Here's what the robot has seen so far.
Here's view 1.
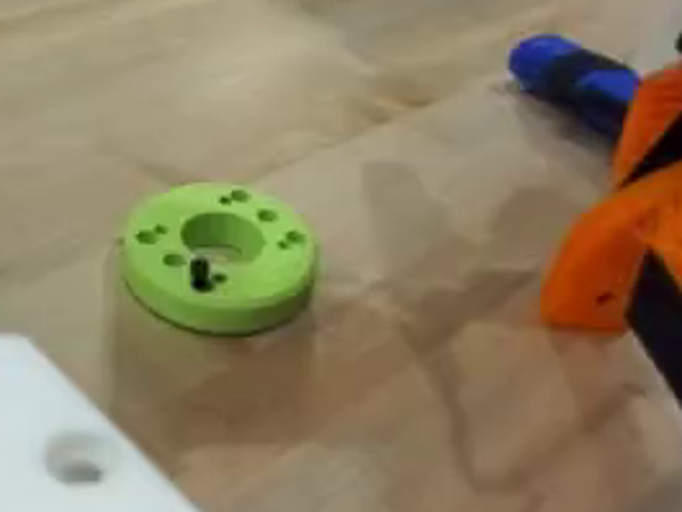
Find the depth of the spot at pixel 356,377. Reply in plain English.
I'd estimate 40.1 cm.

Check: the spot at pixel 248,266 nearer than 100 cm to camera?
yes

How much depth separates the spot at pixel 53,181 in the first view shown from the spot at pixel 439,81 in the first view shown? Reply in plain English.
The spot at pixel 439,81 in the first view shown is 16.4 cm farther back.

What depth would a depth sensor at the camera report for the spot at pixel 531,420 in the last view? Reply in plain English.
40.3 cm from the camera.

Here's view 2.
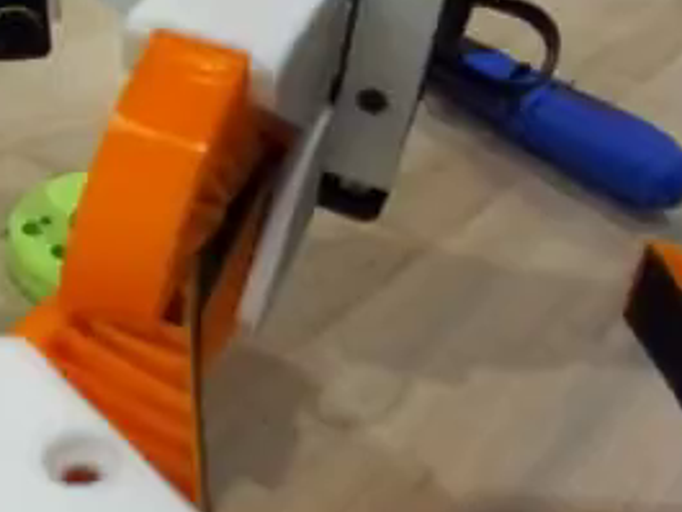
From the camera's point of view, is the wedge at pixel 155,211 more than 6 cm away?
yes

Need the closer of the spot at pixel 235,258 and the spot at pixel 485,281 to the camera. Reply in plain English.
Pretty sure it's the spot at pixel 235,258.

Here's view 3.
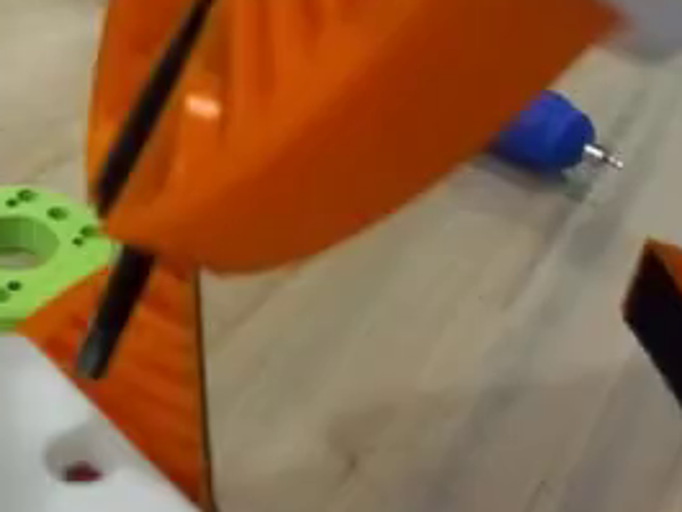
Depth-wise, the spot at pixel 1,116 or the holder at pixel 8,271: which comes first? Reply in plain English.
The holder at pixel 8,271 sits closer.

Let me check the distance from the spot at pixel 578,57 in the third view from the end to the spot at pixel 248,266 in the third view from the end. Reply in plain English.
About 30.0 cm apart.

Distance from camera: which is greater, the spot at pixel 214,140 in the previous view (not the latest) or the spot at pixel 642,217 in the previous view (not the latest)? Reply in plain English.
The spot at pixel 642,217 in the previous view (not the latest) is the farther one.

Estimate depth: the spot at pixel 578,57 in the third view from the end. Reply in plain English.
Around 60.7 cm.

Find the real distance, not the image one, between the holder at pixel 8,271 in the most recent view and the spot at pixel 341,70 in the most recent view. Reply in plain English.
Just about 33.5 cm.

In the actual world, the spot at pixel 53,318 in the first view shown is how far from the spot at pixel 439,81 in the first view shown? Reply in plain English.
Around 33.2 cm.

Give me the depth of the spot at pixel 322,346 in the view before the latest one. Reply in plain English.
Depth: 41.2 cm.

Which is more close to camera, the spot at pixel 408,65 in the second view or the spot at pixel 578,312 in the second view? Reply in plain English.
The spot at pixel 408,65 in the second view, by the look of it.

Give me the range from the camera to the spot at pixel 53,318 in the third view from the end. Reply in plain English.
The camera is 38.9 cm from the spot at pixel 53,318 in the third view from the end.

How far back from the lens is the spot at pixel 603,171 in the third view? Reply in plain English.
It's roughly 59.1 cm from the lens.

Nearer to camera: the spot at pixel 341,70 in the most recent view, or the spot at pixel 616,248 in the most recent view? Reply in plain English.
The closer one is the spot at pixel 341,70 in the most recent view.

